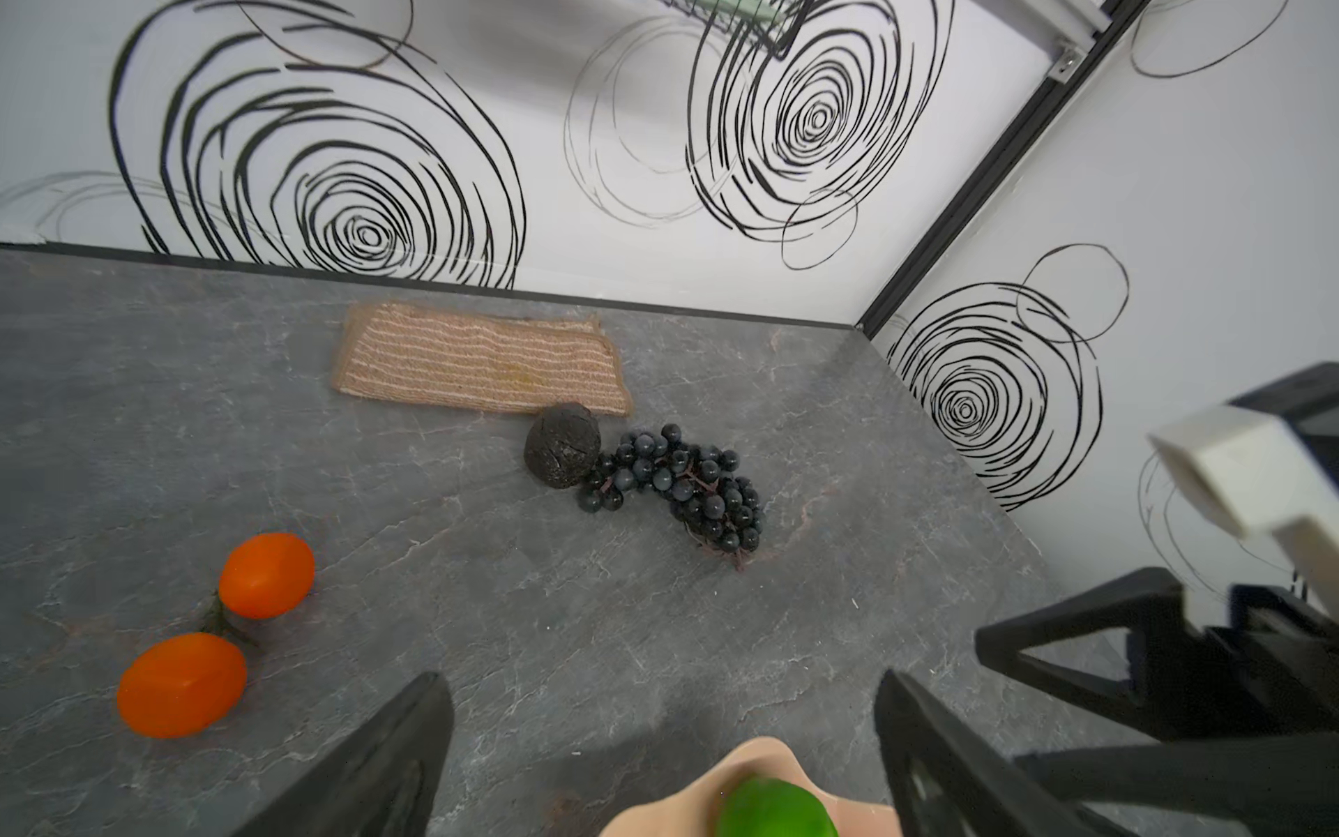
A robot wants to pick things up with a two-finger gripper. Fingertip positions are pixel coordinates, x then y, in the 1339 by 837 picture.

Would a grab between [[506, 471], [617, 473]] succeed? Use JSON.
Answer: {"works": false, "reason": "slips"}

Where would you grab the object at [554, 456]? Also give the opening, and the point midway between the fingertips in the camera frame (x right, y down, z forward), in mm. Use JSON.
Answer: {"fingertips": [[514, 438], [605, 469]], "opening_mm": 77, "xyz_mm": [-85, 22, 382]}

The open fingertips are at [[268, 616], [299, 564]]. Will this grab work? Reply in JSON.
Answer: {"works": false, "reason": "too_narrow"}

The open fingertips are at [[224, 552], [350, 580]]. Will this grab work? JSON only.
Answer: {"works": true}

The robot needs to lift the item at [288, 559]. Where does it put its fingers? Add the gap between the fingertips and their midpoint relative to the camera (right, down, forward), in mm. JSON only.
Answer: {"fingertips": [[204, 622], [338, 558]], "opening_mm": 62, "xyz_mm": [-223, 87, 268]}

